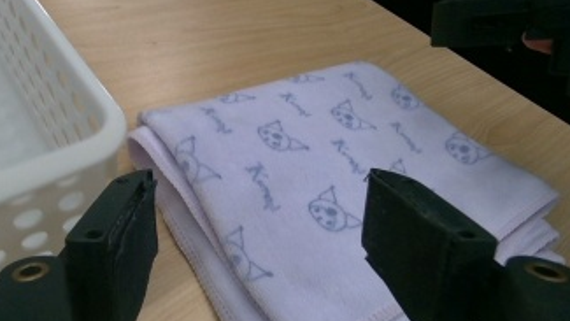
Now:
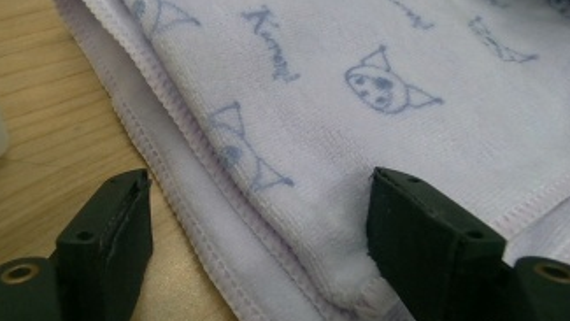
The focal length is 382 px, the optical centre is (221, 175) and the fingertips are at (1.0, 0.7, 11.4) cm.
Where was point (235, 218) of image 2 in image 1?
[241, 296]
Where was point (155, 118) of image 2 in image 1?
[193, 230]
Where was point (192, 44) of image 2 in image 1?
[216, 191]
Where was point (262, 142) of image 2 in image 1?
[255, 250]
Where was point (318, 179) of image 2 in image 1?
[288, 272]
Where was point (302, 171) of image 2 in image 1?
[279, 266]
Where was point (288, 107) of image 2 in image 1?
[272, 227]
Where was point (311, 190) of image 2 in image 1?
[283, 279]
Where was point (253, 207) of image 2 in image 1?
[248, 291]
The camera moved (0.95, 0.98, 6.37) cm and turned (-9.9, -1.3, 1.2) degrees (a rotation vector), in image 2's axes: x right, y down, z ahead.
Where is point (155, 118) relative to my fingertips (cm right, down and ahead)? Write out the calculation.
Match in image 1: (193, 230)
Lens distortion: small
Without the rotation = (193, 230) rotated by (9.9, 1.3, -1.2) degrees = (202, 164)
Disparity in x = 202 - 155 = 47 px
Pixels from centre = 202 - 221 = -19 px
Depth = (focal length × move right - pixels from centre × move ahead) / disparity = (382 × 0.95 - (-19) × 6.37) / 47 = (362.9 - (-121.03)) / 47 = 483.93 / 47 = 10.3 cm
Right of the camera = (x - centre x) × depth / focal length = (155 - 221) × 10.3 / 382 = -1.8 cm
Down from the camera = (y - centre y) × depth / focal length = (118 - 175) × 10.3 / 382 = -1.5 cm
Offset = (right, down, depth) - fingertips = (-1.8, -1.5, 10.3) - (1.0, 0.7, 11.4) = (-2.8, -2.2, -1.1) cm
Between the fingers? no
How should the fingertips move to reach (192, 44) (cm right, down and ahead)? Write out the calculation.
Match in image 1: (216, 191)
Lens distortion: small
Without the rotation = (216, 191) rotated by (9.9, 1.3, -1.2) degrees = (224, 125)
Disparity in y = 125 - 44 = 81 px
Pixels from centre = 125 - 175 = -50 px
Depth = (focal length × move down - pixels from centre × move ahead) / disparity = (382 × 0.98 - (-50) × 6.37) / 81 = (374.36 - (-318.5)) / 81 = 692.86 / 81 = 8.6 cm
Right of the camera = (x - centre x) × depth / focal length = (192 - 221) × 8.6 / 382 = -0.7 cm
Down from the camera = (y - centre y) × depth / focal length = (44 - 175) × 8.6 / 382 = -2.9 cm
Offset = (right, down, depth) - fingertips = (-0.7, -2.9, 8.6) - (1.0, 0.7, 11.4) = (-1.7, -3.6, -2.8) cm
Between the fingers? no
